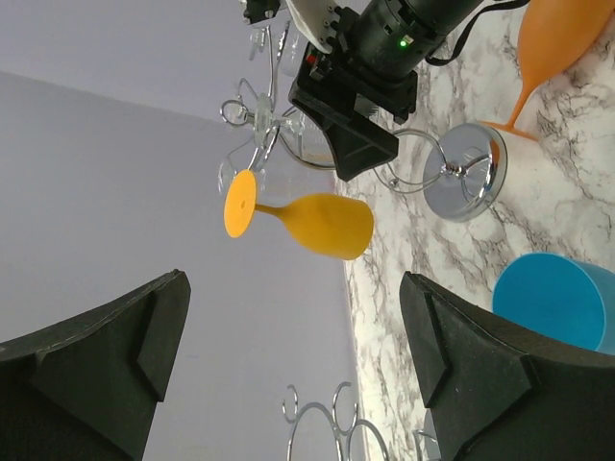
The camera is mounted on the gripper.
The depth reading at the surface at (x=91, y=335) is 8.5cm.
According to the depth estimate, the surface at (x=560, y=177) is 43.6cm from the camera.
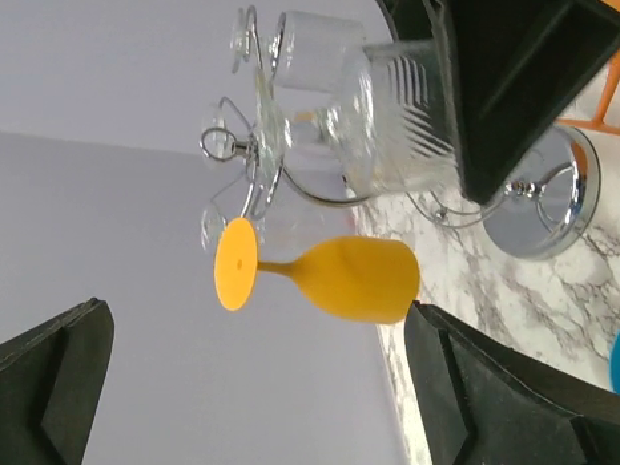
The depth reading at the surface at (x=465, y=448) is 10.8cm.
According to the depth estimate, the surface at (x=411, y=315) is 15.5cm from the camera.
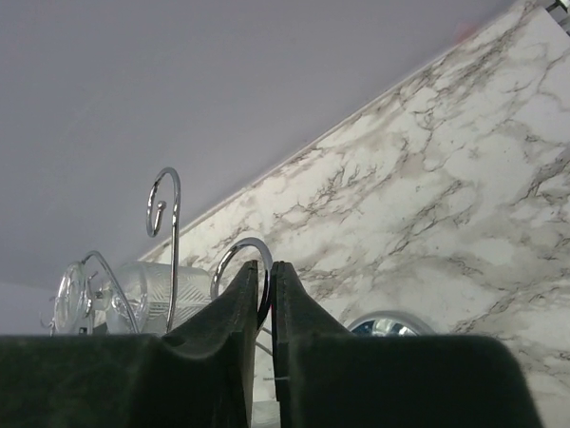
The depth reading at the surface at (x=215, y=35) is 46.2cm.
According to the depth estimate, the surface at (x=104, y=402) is 3.3cm from the camera.
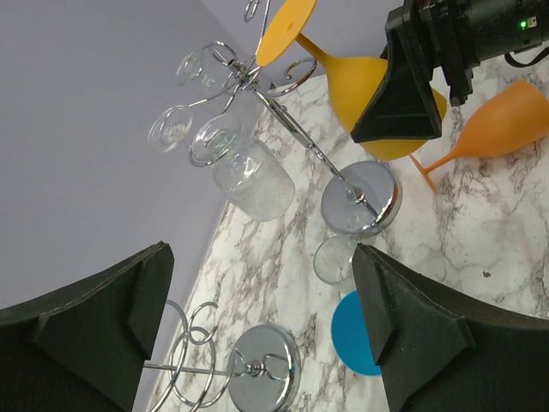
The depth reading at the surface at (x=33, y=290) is 53.0cm.
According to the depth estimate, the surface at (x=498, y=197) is 46.7cm from the camera.
